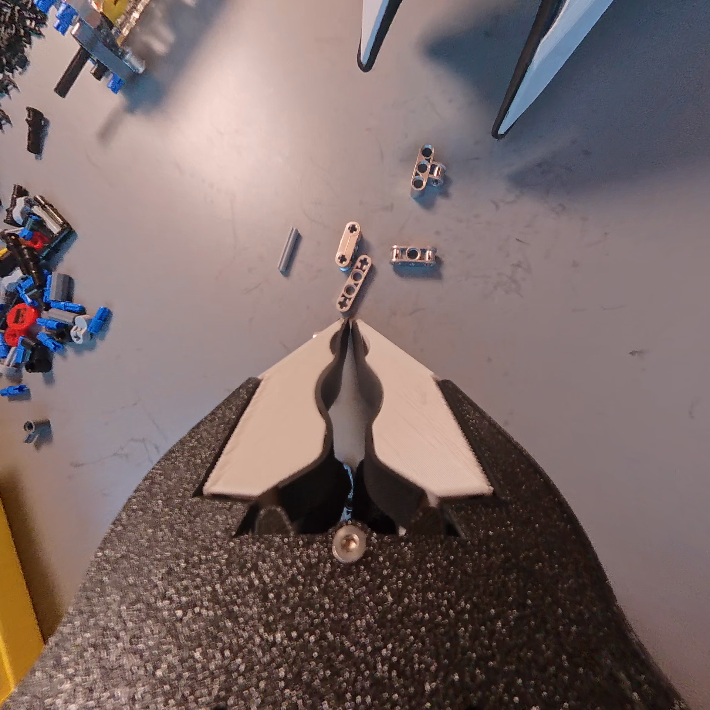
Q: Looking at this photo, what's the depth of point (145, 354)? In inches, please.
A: 7 inches.
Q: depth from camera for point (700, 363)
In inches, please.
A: 5 inches.
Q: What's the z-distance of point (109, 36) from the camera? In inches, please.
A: 6 inches.
